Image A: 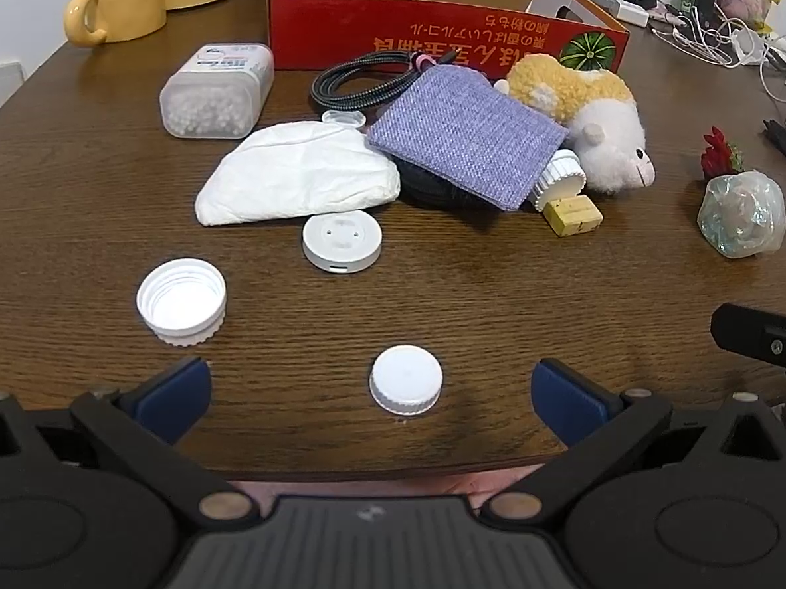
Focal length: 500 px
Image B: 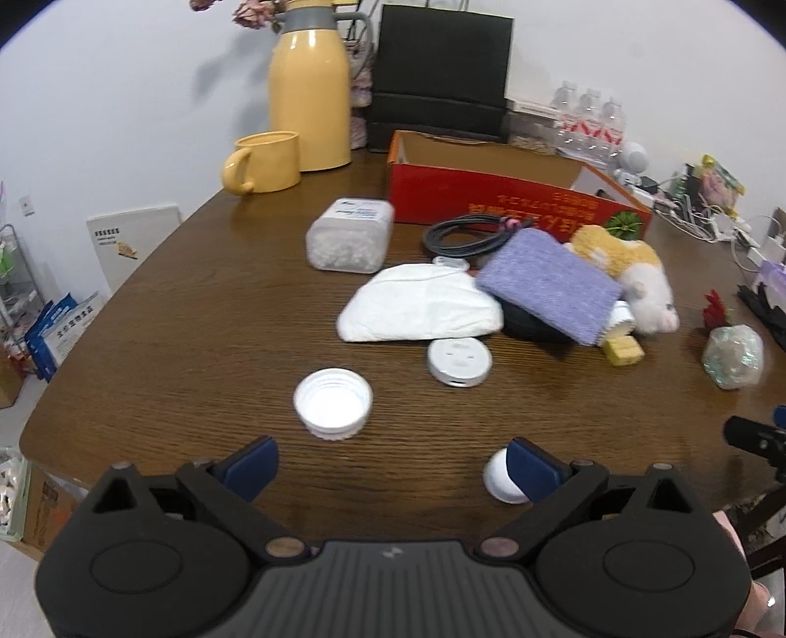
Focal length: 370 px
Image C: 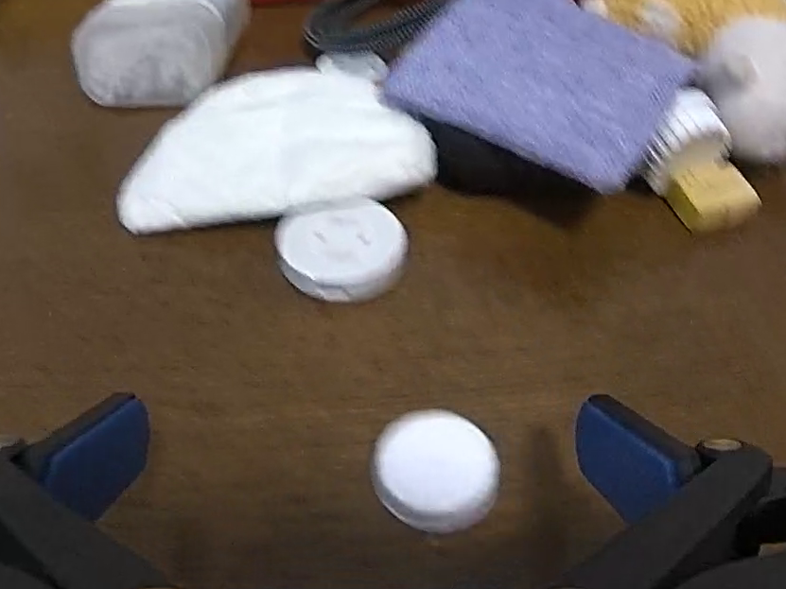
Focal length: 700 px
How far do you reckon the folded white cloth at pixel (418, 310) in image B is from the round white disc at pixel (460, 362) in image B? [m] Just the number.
0.049
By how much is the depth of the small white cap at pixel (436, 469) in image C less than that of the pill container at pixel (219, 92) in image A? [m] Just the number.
0.138
